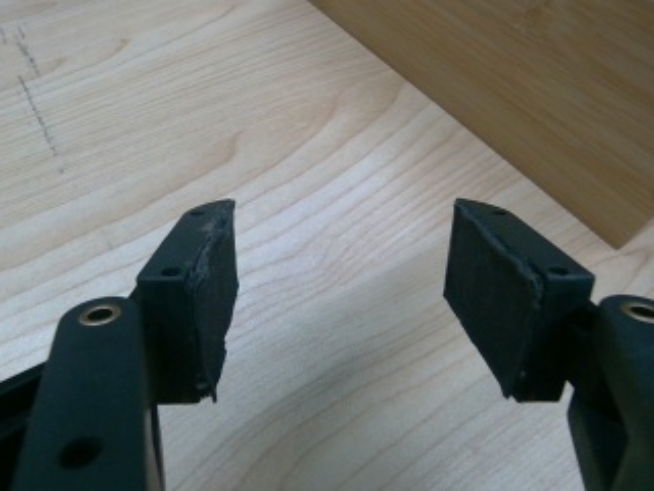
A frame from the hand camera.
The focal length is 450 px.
Q: Relative to the surface at (409, 404), how far back does the surface at (54, 252) sit?
A: 2.3cm
Q: Which one's nearer, the surface at (41, 160) or the surface at (387, 412)?
(A) the surface at (387, 412)
(B) the surface at (41, 160)
A: A
Q: Is the distance from the camera to the surface at (475, 461) greater than the distance to the surface at (189, 160)?
(A) No
(B) Yes
A: A
